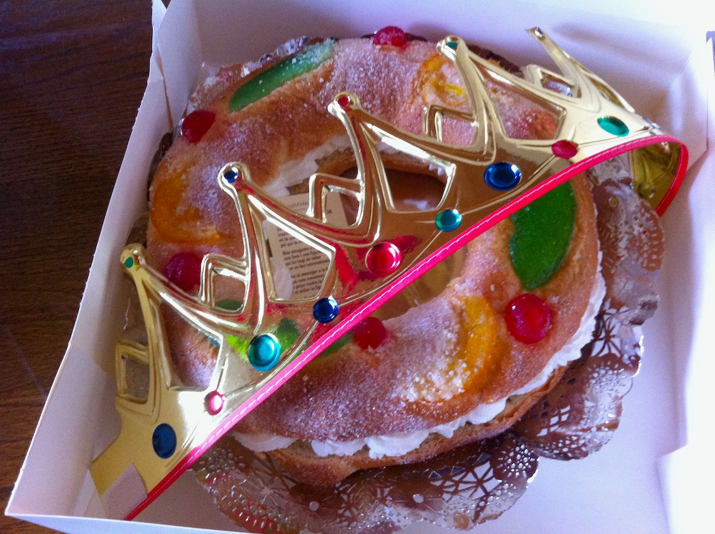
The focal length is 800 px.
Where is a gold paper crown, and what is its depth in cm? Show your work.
Pixel: (353, 251)
Opposite edges: (92, 470), (606, 84)
Size in the image = √((606 − 92)² + (470 − 84)²) = 643 px
Physical size ≈ 30.1 cm
Depth = focal length × physical size ÷ size in the image = 800 × 30.1 ÷ 643 = 37.4 cm
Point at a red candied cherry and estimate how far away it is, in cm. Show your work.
Pixel: (528, 318)
Opposite edges: (521, 294), (535, 342)
Size in the image = √((535 − 521)² + (342 − 294)²) = 50 px
Physical size ≈ 2.5 cm
Depth = focal length × physical size ÷ size in the image = 800 × 2.5 ÷ 50 = 40.0 cm
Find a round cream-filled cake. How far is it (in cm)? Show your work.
Pixel: (393, 350)
Opposite edges: (218, 74), (518, 418)
Size in the image = √((518 − 218)² + (418 − 74)²) = 456 px
Physical size ≈ 23.4 cm
Depth = focal length × physical size ÷ size in the image = 800 × 23.4 ÷ 456 = 41.1 cm
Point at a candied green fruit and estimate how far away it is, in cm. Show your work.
Pixel: (542, 235)
Opposite edges: (523, 285), (566, 182)
Size in the image = √((566 − 523)² + (285 − 182)²) = 112 px
Physical size ≈ 5.7 cm
Depth = focal length × physical size ÷ size in the image = 800 × 5.7 ÷ 112 = 40.7 cm
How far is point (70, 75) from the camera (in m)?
0.518
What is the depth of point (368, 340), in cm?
39.7
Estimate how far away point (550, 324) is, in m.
0.398
